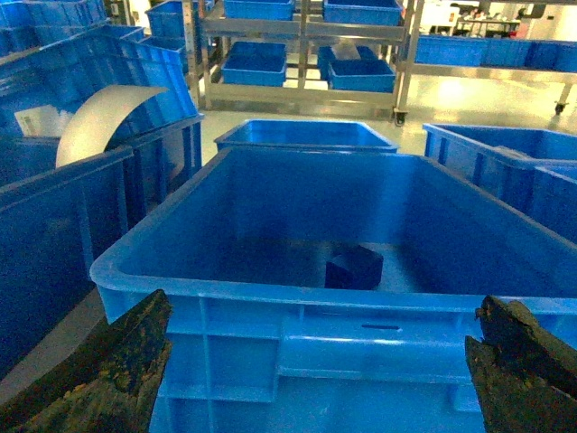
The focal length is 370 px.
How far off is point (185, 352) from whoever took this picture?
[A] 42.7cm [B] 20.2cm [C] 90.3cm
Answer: B
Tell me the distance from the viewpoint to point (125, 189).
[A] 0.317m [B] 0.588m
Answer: B
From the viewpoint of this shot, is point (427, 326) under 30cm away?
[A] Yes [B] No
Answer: A
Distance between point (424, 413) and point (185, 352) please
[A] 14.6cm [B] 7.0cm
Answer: A
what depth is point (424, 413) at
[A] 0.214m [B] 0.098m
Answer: A
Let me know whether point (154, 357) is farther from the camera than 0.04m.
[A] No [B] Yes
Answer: B
